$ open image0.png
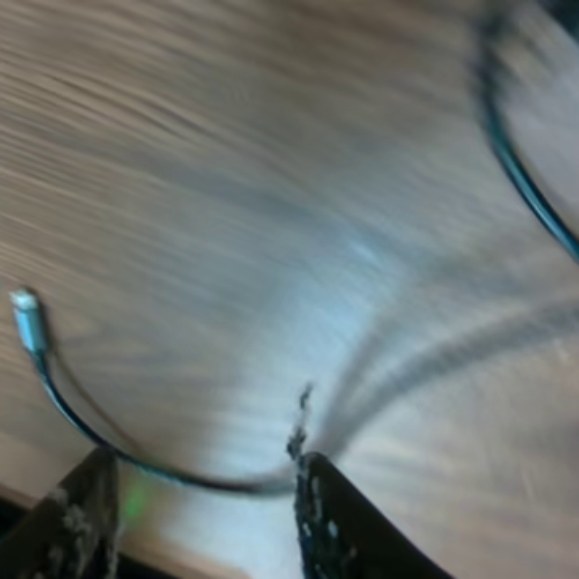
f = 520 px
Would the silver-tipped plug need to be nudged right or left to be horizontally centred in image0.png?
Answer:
Right
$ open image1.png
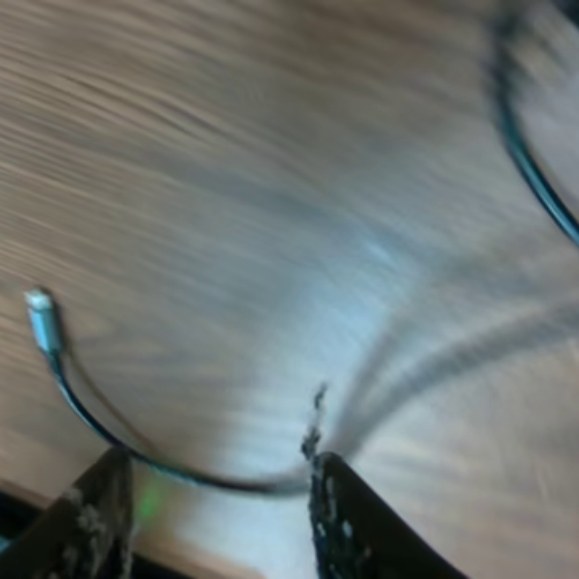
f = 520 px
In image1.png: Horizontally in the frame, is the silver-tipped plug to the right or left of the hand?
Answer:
Left
